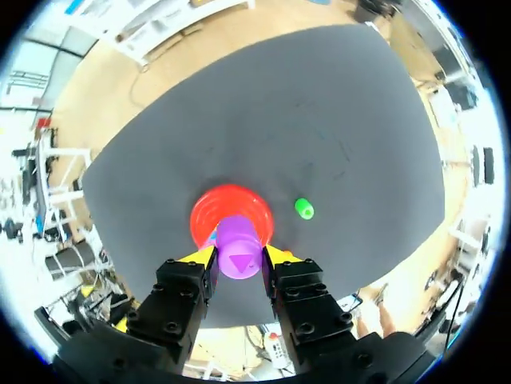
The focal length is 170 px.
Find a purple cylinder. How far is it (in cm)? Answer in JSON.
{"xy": [238, 243], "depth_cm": 10.4}
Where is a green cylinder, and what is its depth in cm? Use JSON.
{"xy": [304, 207], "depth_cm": 27.5}
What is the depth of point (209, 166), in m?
0.336
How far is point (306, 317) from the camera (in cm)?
4.8
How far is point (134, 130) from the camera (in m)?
0.348
